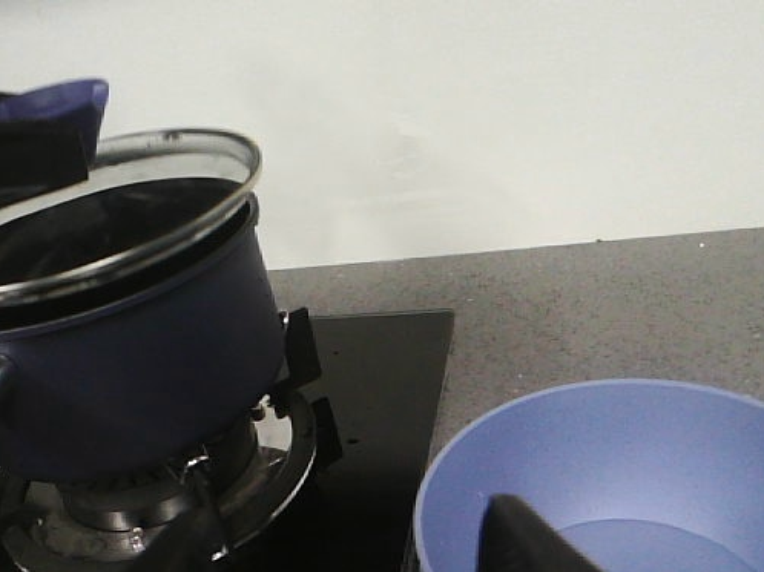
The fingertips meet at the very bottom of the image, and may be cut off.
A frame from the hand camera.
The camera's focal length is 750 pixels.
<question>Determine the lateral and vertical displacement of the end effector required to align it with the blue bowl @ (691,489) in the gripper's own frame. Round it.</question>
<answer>14 cm right, 9 cm down.</answer>
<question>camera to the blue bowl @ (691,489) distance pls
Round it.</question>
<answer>31 cm.</answer>
